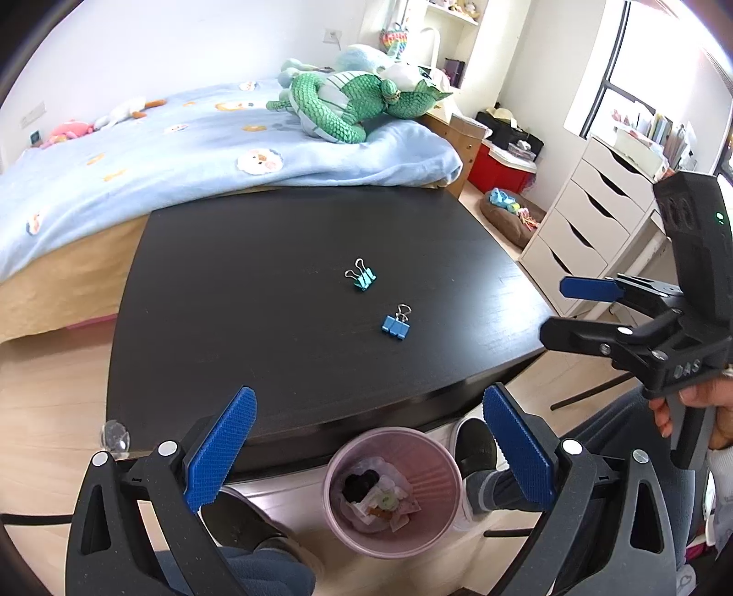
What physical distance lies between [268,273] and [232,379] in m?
0.139

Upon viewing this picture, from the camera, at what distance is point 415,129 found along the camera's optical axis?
0.545 metres

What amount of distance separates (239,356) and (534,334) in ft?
1.184

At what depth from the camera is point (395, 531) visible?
0.408 m

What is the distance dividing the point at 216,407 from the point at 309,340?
0.111 meters

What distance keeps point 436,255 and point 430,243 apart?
0.028 metres

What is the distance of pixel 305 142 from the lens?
47.2cm

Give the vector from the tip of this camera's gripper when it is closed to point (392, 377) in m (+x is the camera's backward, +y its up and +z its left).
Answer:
(-0.134, -0.029, -0.022)

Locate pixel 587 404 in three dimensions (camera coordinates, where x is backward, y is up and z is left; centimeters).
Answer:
(-73.5, -33.0, -76.5)

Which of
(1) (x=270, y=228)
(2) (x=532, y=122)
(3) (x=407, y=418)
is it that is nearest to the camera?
(1) (x=270, y=228)

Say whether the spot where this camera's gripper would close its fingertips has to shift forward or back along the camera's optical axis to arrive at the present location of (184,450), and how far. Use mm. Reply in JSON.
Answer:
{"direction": "back", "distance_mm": 64}

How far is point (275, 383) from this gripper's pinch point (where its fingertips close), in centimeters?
13.9

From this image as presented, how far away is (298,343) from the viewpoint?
268 mm

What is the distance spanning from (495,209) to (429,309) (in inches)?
47.86

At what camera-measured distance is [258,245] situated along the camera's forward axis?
0.343 metres

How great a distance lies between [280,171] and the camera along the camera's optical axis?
0.427m

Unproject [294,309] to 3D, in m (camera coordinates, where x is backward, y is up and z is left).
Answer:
(-0.292, 0.002, 0.080)

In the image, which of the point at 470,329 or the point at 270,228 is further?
the point at 270,228

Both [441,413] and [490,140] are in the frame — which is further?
[490,140]

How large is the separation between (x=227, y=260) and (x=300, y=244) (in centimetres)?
9.9

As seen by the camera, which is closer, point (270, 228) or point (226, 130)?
point (270, 228)

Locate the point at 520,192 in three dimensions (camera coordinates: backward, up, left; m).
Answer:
(-1.543, 0.772, -0.988)

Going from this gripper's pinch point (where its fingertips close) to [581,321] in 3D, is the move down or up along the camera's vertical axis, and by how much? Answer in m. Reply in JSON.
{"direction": "up", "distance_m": 0.029}

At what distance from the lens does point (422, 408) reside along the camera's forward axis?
1.367ft

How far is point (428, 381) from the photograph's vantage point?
26.8 cm

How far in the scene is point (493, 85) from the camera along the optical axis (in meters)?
1.217

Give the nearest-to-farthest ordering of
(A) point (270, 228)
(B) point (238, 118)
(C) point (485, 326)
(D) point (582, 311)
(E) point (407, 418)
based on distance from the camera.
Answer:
1. (C) point (485, 326)
2. (A) point (270, 228)
3. (E) point (407, 418)
4. (B) point (238, 118)
5. (D) point (582, 311)
